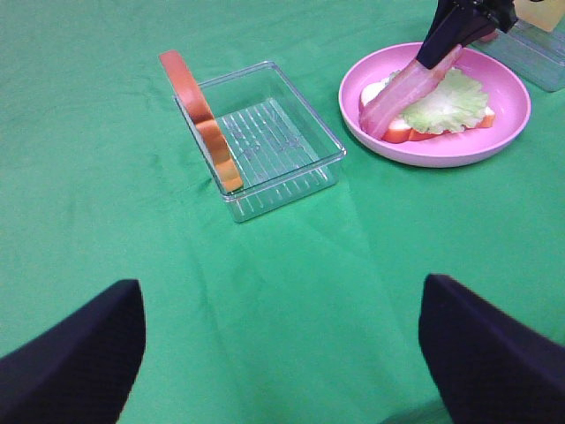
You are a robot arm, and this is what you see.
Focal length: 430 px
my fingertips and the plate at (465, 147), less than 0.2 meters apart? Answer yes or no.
no
